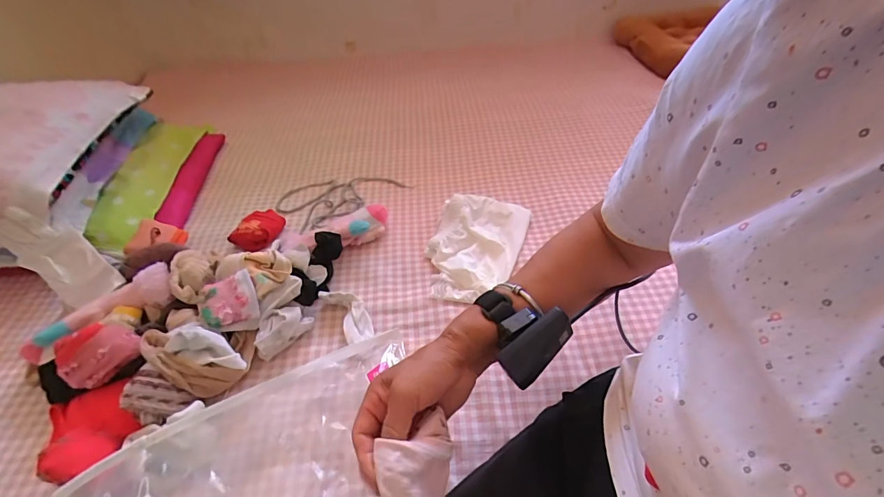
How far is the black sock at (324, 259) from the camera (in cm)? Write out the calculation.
Edges: (327, 231), (301, 305)
Real size ≈ 12.6 cm
Size in the image = √((327 − 301)² + (305 − 231)²) = 78 px
Focal length ≈ 400 px
Depth = focal length × real size ÷ size in the image = 400 × 12.6 ÷ 78 = 64.6 cm
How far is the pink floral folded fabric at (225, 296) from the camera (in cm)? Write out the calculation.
Edges: (197, 303), (258, 303)
Real size ≈ 8.4 cm
Size in the image = 258 − 197 = 61 px
Depth = focal length × real size ÷ size in the image = 400 × 8.4 ÷ 61 = 55.1 cm
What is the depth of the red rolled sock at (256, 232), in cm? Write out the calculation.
Edges: (275, 211), (241, 250)
Real size ≈ 9.6 cm
Size in the image = √((275 − 241)² + (250 − 211)²) = 52 px
Depth = focal length × real size ÷ size in the image = 400 × 9.6 ÷ 52 = 73.8 cm
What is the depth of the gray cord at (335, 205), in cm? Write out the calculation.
Edges: (275, 208), (410, 187)
Real size ≈ 28.4 cm
Size in the image = √((410 − 275)² + (208 − 187)²) = 137 px
Depth = focal length × real size ÷ size in the image = 400 × 28.4 ÷ 137 = 82.9 cm
